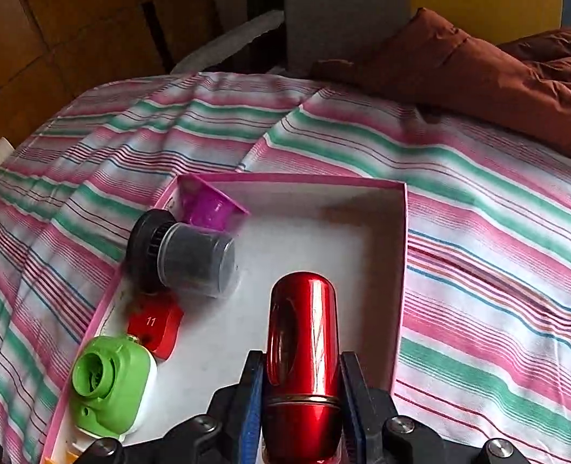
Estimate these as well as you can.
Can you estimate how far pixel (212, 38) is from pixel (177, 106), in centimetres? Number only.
103.8
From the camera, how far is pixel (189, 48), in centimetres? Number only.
115.2
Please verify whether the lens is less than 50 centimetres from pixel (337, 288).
Yes.
